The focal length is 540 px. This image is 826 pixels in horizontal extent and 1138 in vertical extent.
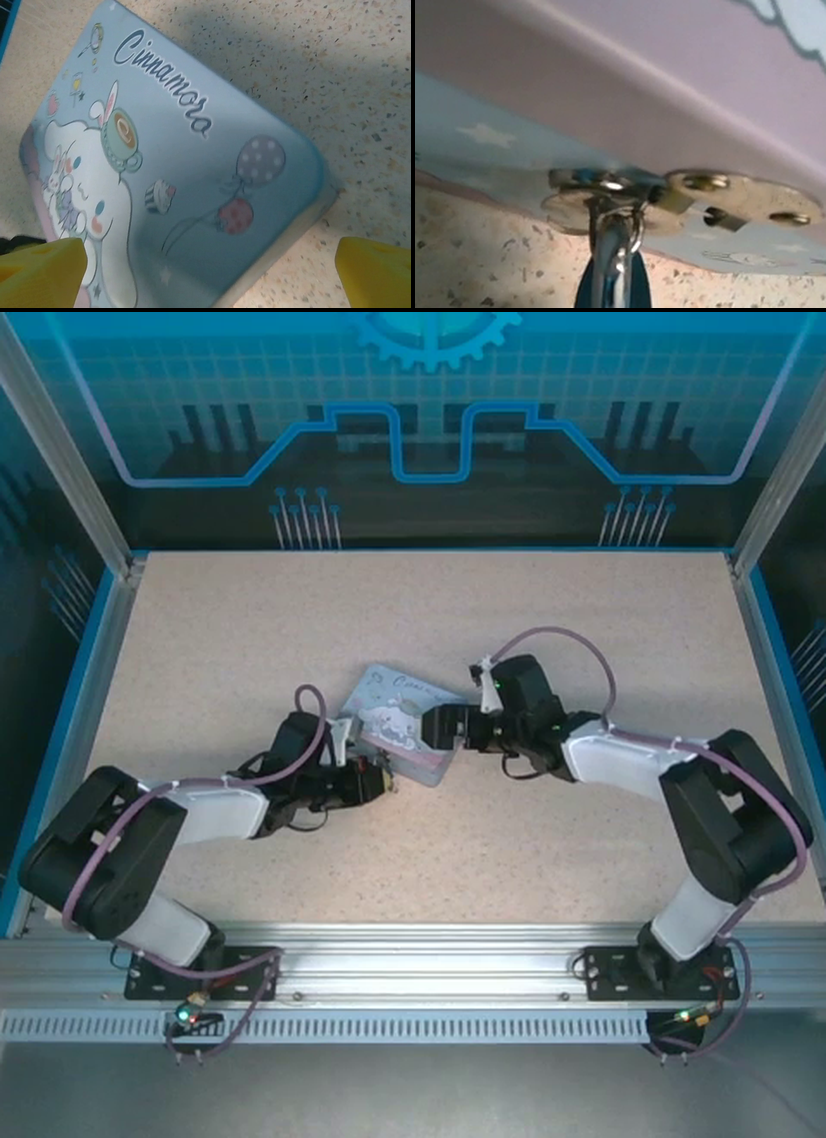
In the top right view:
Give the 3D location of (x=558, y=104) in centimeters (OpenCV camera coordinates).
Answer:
(-0.5, -0.4, 4.5)

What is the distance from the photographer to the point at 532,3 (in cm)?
3.3

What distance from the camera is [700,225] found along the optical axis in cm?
7.8

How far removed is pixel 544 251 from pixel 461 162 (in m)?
0.048

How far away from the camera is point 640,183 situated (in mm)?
63

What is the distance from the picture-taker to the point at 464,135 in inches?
2.40

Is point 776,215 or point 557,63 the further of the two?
point 776,215

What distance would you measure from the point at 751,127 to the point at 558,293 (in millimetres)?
84

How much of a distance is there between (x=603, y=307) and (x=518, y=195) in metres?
0.028

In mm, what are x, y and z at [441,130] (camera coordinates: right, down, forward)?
(-20, -3, 61)

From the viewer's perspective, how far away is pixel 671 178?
58mm

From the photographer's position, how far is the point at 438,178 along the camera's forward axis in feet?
0.296

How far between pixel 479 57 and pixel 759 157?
0.025 meters

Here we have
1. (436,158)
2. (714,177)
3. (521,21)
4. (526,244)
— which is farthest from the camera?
(526,244)

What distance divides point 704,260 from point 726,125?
0.087 m

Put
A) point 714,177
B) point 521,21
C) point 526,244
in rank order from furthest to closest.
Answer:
point 526,244 → point 714,177 → point 521,21

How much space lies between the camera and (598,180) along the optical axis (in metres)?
0.065

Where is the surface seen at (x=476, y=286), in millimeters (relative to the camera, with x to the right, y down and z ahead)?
(-29, 27, 106)

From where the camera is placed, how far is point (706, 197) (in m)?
0.062

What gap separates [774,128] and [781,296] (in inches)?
5.66

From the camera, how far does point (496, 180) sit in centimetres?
8.1

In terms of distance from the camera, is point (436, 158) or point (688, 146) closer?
point (688, 146)

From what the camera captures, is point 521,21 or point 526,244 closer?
point 521,21
